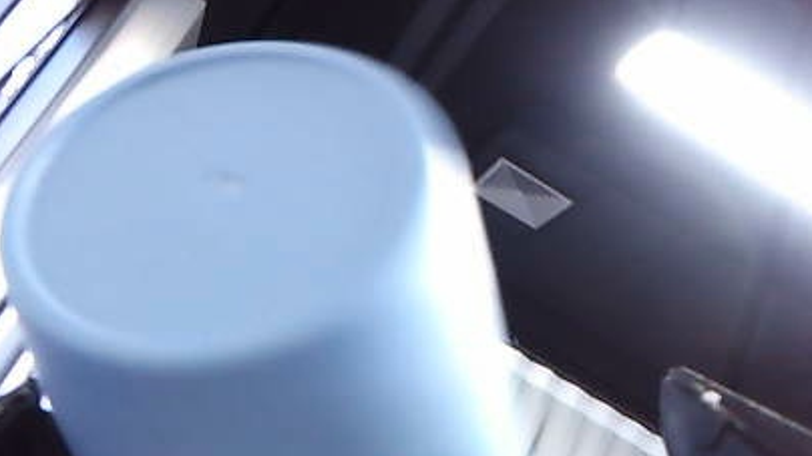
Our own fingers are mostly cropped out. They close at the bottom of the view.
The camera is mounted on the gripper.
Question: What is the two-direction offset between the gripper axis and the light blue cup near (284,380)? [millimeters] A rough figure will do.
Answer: 8 left, 24 up

